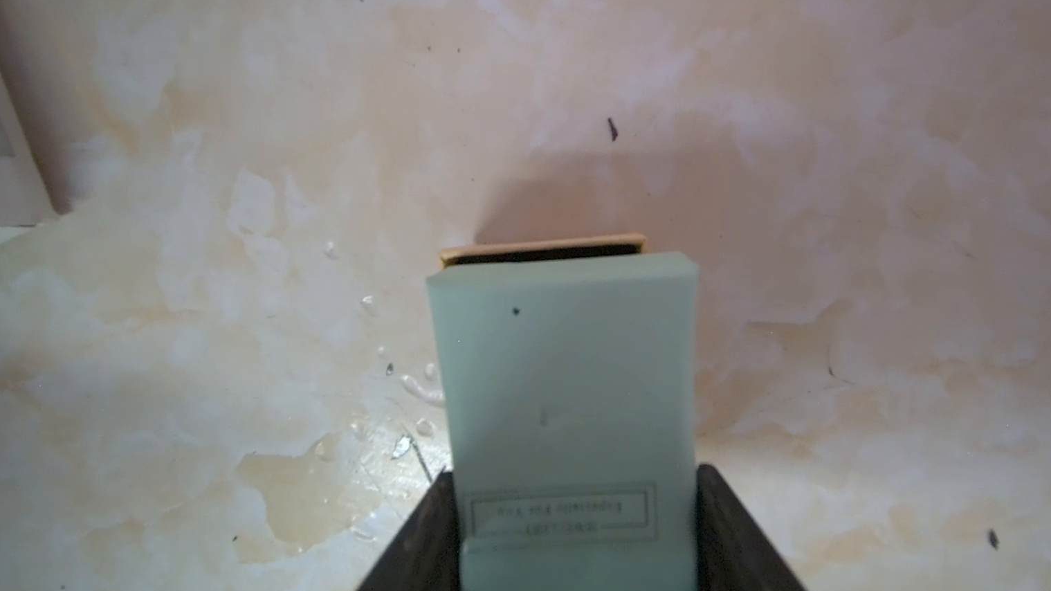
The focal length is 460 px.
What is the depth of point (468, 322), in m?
0.09
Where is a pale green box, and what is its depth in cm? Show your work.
Pixel: (566, 340)
Edge pixels: (453, 461), (694, 457)
Apparent size = sqrt((694 - 453)^2 + (461 - 457)^2) = 241 px
True size ≈ 4.4 cm
Depth = focal length * true size / apparent size = 460 * 4.4 / 241 = 8.4 cm
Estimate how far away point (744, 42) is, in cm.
12.8
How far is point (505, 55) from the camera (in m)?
0.13
